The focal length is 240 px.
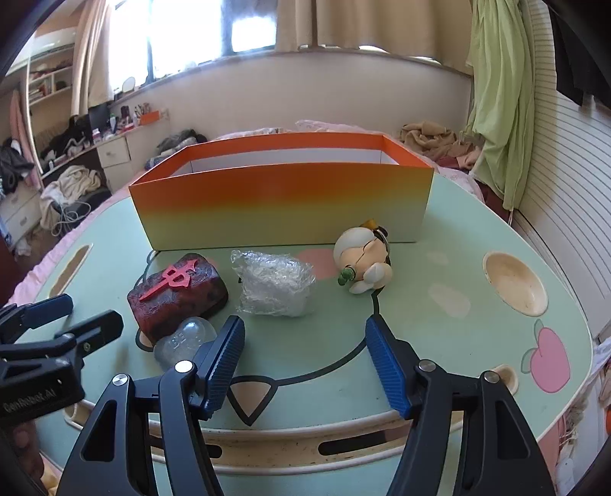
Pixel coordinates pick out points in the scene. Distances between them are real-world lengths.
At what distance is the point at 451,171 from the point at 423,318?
58.7 centimetres

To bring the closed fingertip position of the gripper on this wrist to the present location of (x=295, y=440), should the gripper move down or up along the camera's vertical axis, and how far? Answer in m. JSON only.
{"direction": "down", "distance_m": 0.046}

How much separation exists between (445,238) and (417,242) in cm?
3.4

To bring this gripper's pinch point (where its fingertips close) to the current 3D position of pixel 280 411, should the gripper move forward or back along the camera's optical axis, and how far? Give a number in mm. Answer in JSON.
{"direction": "back", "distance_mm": 37}

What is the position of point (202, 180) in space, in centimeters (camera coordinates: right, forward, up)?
(-7.1, 14.6, 5.5)

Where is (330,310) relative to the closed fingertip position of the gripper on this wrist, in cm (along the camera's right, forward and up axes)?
(1.4, 1.0, 0.6)

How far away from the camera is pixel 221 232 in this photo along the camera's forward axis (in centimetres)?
17.7

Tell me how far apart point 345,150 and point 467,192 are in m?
0.21

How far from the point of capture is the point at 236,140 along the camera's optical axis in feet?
0.80

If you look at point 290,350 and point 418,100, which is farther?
point 418,100

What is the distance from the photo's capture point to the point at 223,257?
17.9cm

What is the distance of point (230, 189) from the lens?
0.15m

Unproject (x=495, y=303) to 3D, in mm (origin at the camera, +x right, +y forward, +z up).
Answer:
(142, 131, -33)

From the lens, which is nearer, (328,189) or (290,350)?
(290,350)

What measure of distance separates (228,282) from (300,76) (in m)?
1.28

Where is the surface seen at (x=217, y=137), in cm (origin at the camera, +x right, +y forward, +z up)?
(-56.3, 128.3, 78.2)

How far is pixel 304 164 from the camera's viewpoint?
14.3 centimetres

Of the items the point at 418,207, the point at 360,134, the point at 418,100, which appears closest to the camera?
the point at 418,207

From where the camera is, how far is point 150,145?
44.73 inches

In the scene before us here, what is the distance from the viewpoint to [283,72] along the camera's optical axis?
97.2 centimetres

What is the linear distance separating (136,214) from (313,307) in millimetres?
275

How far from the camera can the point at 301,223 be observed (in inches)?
6.82

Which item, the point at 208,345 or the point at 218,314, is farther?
the point at 218,314

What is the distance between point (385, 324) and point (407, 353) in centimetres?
2.3

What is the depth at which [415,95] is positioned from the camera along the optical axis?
0.90 m

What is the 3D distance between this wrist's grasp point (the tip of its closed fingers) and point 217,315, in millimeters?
56

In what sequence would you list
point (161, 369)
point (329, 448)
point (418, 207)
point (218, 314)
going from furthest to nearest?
point (418, 207)
point (218, 314)
point (161, 369)
point (329, 448)
